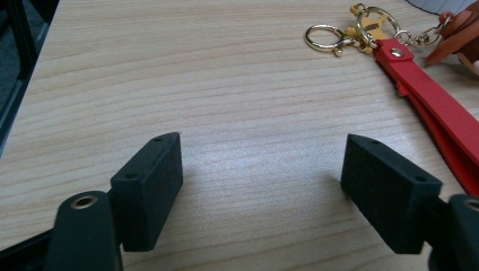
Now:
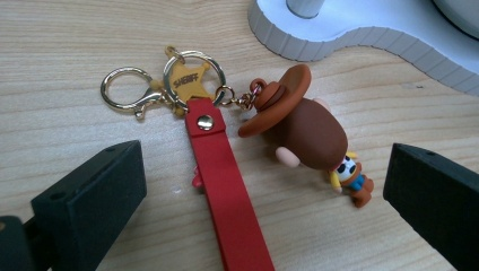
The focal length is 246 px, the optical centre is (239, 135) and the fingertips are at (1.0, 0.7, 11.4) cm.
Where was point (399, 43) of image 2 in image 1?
out of view
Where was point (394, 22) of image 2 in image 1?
out of view
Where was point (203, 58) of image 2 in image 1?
[381, 12]
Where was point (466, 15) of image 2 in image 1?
out of view
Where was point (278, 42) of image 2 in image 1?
[437, 0]
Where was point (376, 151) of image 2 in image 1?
out of view
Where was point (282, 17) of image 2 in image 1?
out of view
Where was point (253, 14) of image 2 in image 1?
out of view
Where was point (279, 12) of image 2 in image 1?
out of view
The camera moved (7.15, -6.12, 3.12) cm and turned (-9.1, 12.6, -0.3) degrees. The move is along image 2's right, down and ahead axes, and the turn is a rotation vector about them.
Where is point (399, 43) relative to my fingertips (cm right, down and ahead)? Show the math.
Same point in image 1: out of view, so can't triangulate
Depth: about 15.5 cm
Right of the camera: about 10.2 cm
Down from the camera: about -5.9 cm
Offset = (right, down, depth) - fingertips = (10.2, -5.9, 15.5) - (1.0, 0.7, 11.4) = (9.2, -6.6, 4.1) cm
If I closed now, would that point be between the fingertips? no
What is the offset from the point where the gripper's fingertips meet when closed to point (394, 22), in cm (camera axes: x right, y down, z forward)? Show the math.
Same point in image 1: out of view, so can't triangulate
Depth: about 15.2 cm
Right of the camera: about 9.7 cm
Down from the camera: about -7.1 cm
Offset = (right, down, depth) - fingertips = (9.7, -7.1, 15.2) - (1.0, 0.7, 11.4) = (8.7, -7.8, 3.8) cm
If I closed now, would that point be between the fingertips? no
